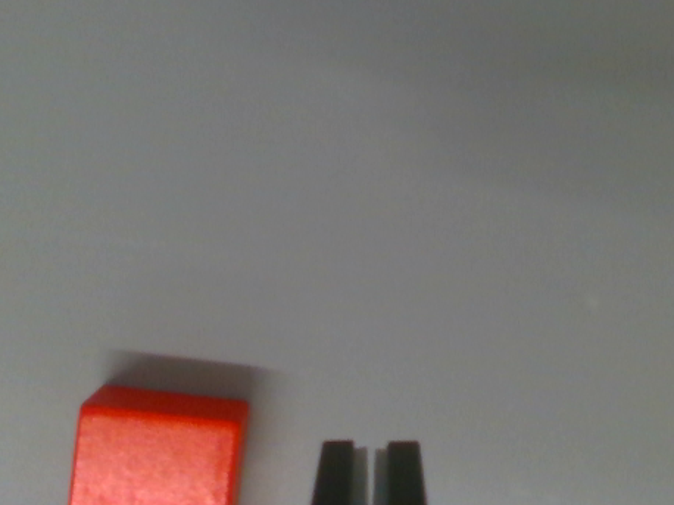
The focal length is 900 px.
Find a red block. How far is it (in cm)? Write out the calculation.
Position in the image: (153, 451)
Endpoints: (77, 446), (239, 465)
Apparent span = √((239 - 77)² + (465 - 446)²) = 163 px
True span ≈ 4.4 cm
Depth = focal length × true span / apparent span = 900 × 4.4 / 163 = 24.3 cm
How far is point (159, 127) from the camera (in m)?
0.266
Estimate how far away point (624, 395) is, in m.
0.270
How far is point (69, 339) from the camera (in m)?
0.268
